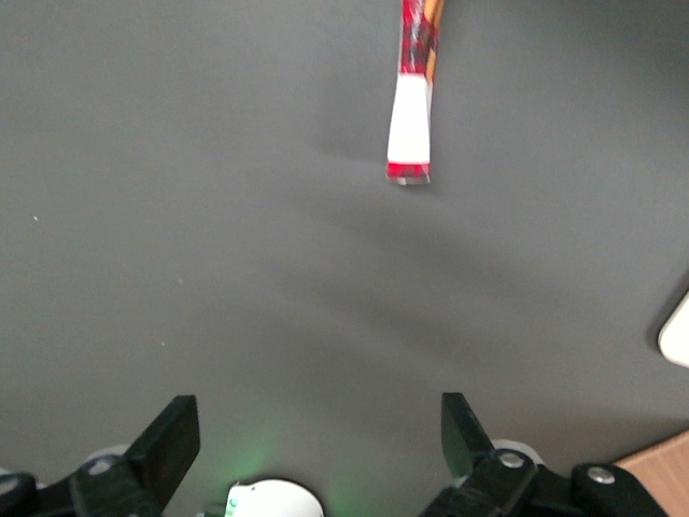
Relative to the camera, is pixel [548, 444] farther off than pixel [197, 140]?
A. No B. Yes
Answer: B.
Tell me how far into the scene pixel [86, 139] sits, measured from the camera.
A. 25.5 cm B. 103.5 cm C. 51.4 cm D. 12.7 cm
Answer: C.
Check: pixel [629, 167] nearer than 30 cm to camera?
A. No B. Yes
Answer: A.
